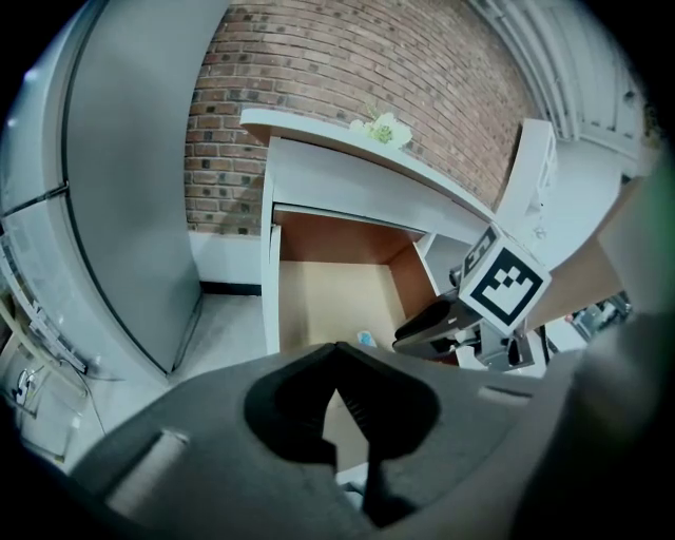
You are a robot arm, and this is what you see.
(1) If I'm looking through this camera, how far away is the drawer at x=327, y=294 (mm)? Return JSON.
Solution: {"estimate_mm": 314}
(2) How far would I have to move to get from the spot at x=225, y=184 to the spot at x=437, y=188 in a straight line (mm)? Return JSON.
Solution: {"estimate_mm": 766}
(3) What's the depth of the spot at x=327, y=250 in this frame (mm)? Return JSON.
Solution: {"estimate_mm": 312}
(4) camera distance: the spot at x=243, y=249 less than the spot at x=225, y=184? Return JSON.
Solution: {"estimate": false}
